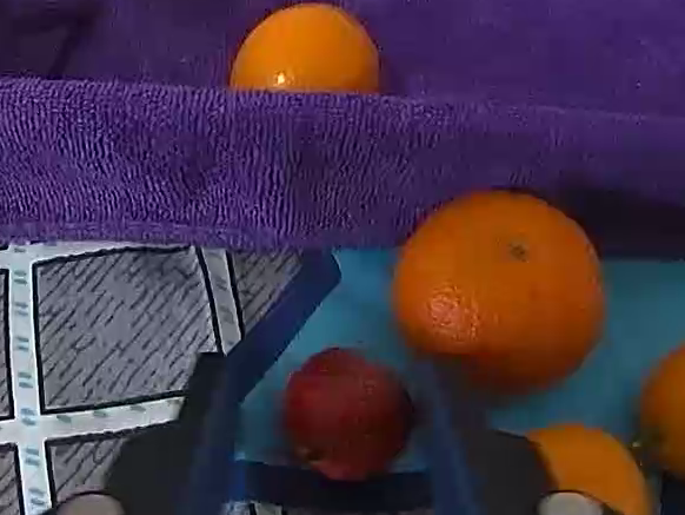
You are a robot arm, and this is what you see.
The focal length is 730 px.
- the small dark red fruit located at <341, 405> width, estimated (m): 0.02
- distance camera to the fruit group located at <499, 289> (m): 0.12
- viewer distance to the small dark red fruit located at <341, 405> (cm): 12
